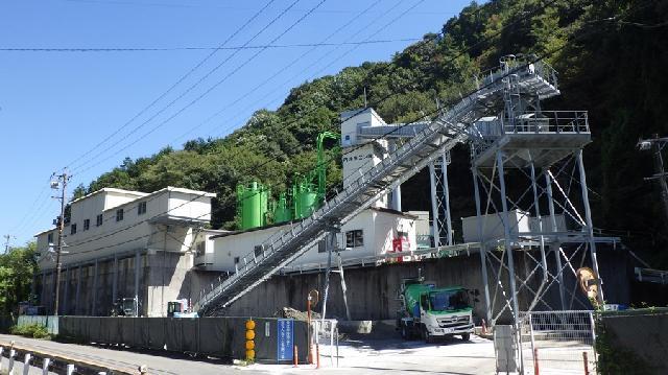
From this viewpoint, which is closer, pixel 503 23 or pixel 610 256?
pixel 610 256

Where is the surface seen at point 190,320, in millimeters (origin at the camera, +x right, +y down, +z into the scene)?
(-6138, 5670, 23578)

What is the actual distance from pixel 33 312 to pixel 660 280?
168 feet

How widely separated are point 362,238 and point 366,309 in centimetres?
516

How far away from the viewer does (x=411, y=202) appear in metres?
64.3

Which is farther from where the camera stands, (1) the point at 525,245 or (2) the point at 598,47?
(2) the point at 598,47

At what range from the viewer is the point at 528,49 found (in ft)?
207

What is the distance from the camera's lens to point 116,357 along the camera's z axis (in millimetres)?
23062

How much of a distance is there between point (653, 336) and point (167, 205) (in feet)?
132

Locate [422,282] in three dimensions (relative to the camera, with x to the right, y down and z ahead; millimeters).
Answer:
(4830, 5201, 30188)

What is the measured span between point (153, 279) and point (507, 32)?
50027mm

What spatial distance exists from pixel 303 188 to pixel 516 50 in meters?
31.1

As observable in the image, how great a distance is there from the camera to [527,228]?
27.0 metres

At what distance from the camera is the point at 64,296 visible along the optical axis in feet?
186

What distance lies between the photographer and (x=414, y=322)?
2739 cm

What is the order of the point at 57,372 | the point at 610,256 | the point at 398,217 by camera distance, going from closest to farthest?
the point at 57,372 → the point at 610,256 → the point at 398,217

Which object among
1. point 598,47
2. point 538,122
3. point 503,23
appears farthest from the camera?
point 503,23

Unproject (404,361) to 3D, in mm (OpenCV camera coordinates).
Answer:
(2570, 6358, 20109)

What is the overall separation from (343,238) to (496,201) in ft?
72.0

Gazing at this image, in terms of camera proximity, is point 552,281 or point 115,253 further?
point 115,253

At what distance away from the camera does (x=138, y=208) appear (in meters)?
48.1

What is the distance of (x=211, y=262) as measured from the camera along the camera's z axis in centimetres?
4853

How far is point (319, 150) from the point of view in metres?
61.4
